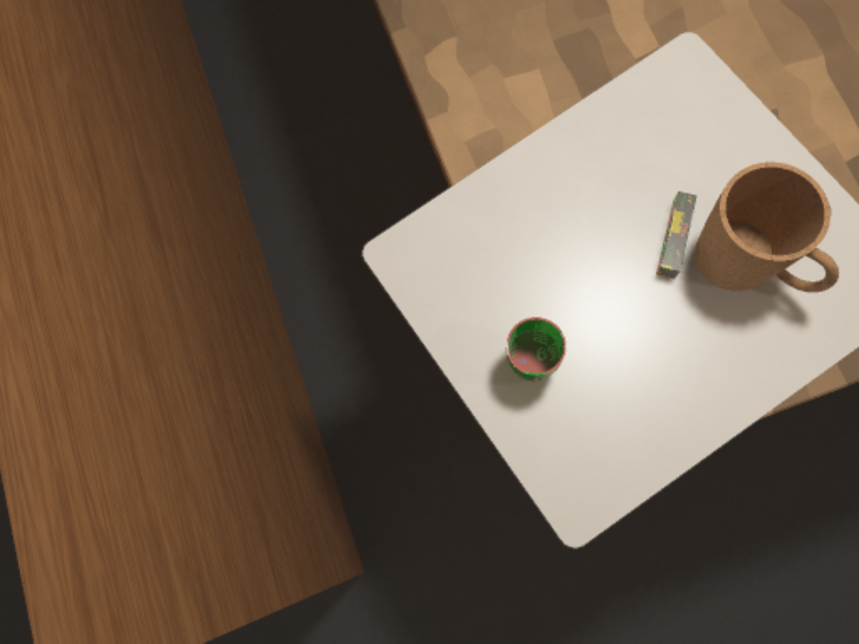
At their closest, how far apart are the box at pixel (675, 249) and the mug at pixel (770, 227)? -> 1.0 centimeters
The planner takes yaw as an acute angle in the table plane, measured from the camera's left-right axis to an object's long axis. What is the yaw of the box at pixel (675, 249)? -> 74 deg
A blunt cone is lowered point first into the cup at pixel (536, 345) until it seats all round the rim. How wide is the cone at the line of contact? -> 4.7 centimeters
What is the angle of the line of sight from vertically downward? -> 15 deg
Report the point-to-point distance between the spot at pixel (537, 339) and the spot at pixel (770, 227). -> 23.8 centimeters
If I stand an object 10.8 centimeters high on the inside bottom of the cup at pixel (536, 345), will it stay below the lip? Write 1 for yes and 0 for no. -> 0
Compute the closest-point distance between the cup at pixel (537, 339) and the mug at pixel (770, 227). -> 15.0 centimeters
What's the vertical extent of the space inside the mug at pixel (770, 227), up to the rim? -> 9.9 centimeters
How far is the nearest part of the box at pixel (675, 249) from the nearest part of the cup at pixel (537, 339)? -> 12.0 centimeters
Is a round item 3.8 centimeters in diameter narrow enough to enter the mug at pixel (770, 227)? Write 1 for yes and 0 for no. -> 1
